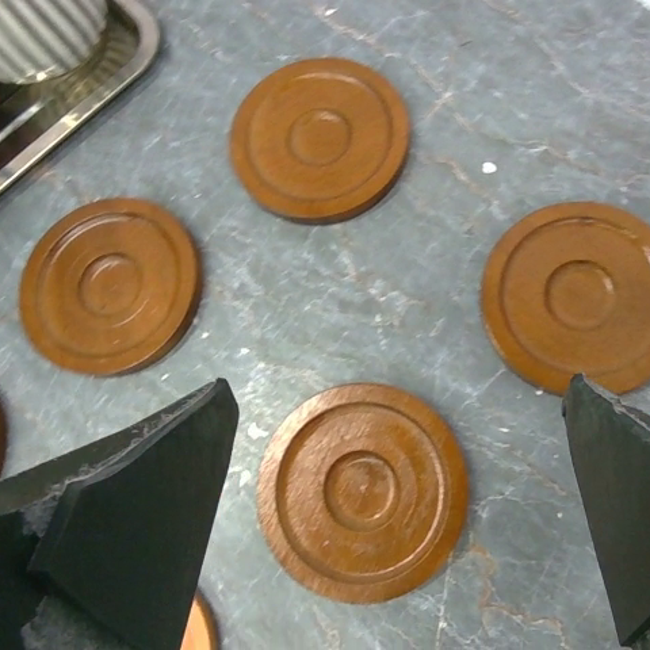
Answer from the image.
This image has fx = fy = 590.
How far ahead of the fingertips is the ringed coaster at (585, 305), measured along the gripper's pointing direction? I need it in centimeters. Round it. Looks like 13 cm.
Tell me the sideways distance I'd have to cover to line up with the ringed coaster at (585, 305). I need it in centimeters. Round it. That's 10 cm to the right.
